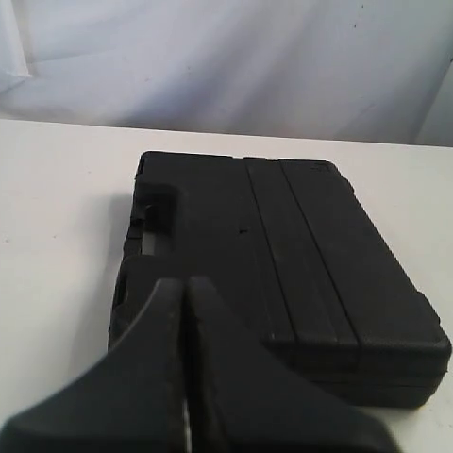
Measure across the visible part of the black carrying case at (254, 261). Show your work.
Actual size ≈ 23.9 cm
Opposite edges: (128, 230), (430, 305)
Apparent size = √((430 - 128)² + (305 - 230)²) = 311 px
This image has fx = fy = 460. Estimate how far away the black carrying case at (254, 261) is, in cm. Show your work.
Depth = focal length · actual size / apparent size = 460 · 23.9 / 311 = 35.4 cm
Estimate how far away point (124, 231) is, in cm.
46.7
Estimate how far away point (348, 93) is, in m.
0.83
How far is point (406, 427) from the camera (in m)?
0.30
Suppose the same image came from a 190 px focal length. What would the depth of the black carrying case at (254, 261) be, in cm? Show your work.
Depth = focal length · actual size / apparent size = 190 · 23.9 / 311 = 14.6 cm
